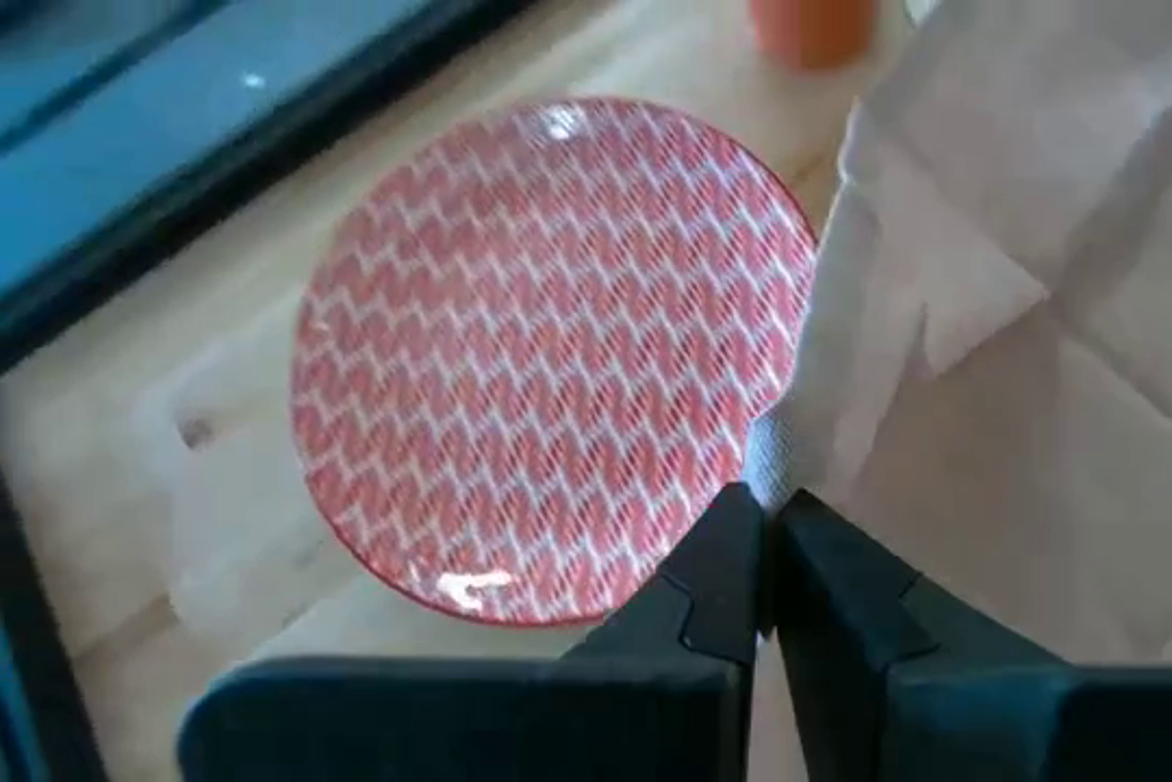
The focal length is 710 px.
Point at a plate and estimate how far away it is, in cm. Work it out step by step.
Position in the image: (552, 311)
Endpoints: (409, 596), (665, 110)
Size in pixels = √((665 − 409)² + (596 − 110)²) = 549 px
True size ≈ 21.5 cm
Depth = focal length × true size / size in pixels = 710 × 21.5 / 549 = 27.8 cm
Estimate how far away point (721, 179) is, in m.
0.29
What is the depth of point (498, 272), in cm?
30.2
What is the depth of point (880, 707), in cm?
6.1
